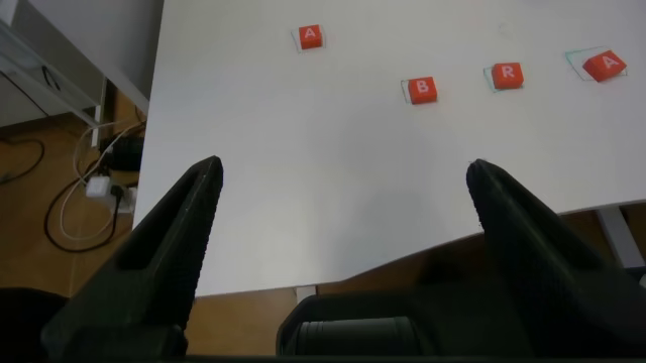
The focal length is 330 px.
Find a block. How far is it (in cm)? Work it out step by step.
Location: (604, 66)
Opposite edges: (595, 56), (614, 76)
Apparent size = sqrt((614 - 595)^2 + (76 - 56)^2) = 28 px
Physical size ≈ 3.2 cm
Distance = focal length * physical size / apparent size = 330 * 3.2 / 28 = 37.7 cm
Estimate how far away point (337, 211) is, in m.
0.376
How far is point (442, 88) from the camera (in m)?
0.425
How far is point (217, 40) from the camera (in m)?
0.504
